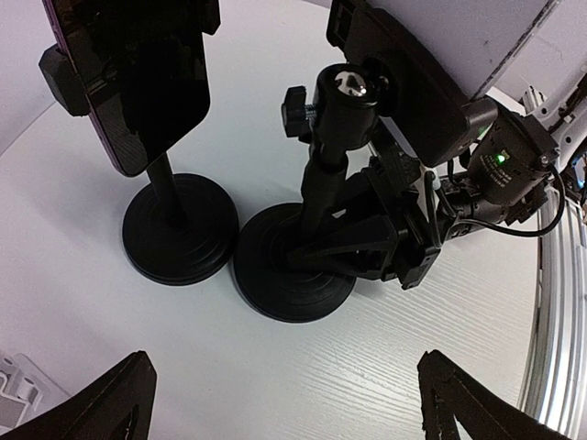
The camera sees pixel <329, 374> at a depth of 23.6 centimeters.
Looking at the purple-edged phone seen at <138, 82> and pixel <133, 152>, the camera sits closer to the purple-edged phone seen at <138, 82>.
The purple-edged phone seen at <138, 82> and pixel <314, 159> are 9.5 centimeters apart.
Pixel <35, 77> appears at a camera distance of 32.2 centimeters.
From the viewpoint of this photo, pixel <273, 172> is 32.9 centimeters away.
